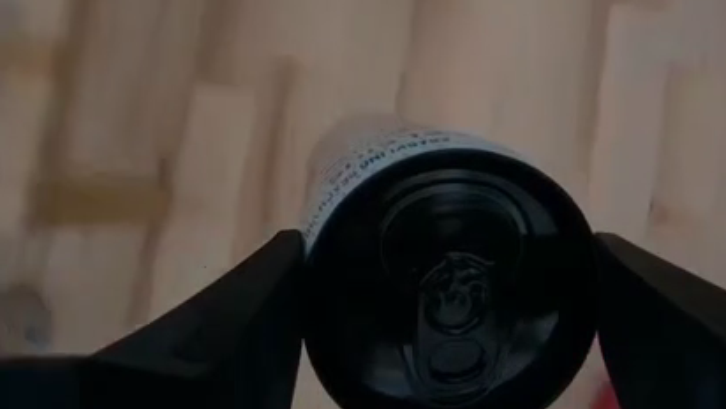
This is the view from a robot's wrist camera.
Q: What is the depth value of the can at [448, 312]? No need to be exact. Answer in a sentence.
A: The distance from the camera to the can at [448, 312] is 0.09 meters.
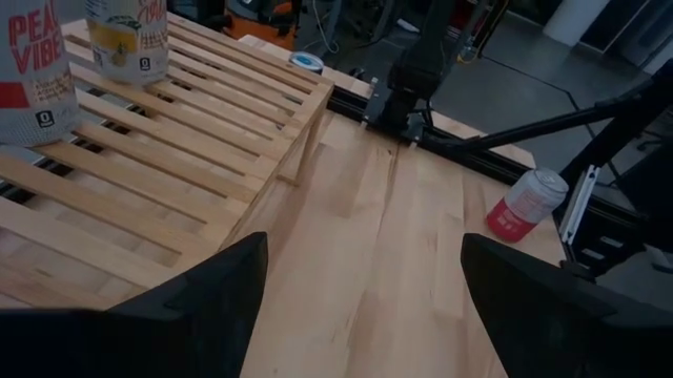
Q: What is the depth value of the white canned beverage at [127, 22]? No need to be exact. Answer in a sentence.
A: The distance from the camera to the white canned beverage at [127, 22] is 0.25 meters.
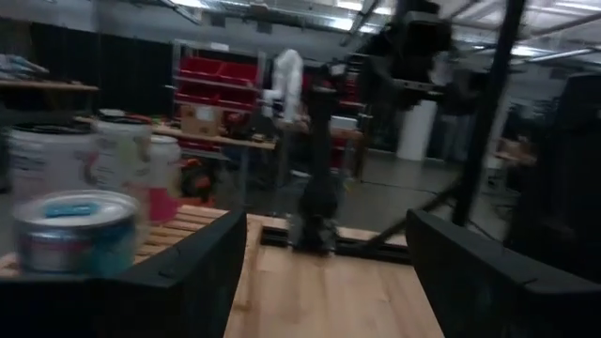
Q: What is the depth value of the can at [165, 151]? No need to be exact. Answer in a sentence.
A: The distance from the camera to the can at [165, 151] is 0.42 meters.
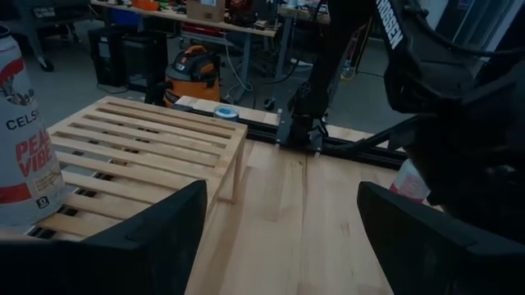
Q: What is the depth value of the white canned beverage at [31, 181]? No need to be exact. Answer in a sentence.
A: The distance from the camera to the white canned beverage at [31, 181] is 0.21 meters.
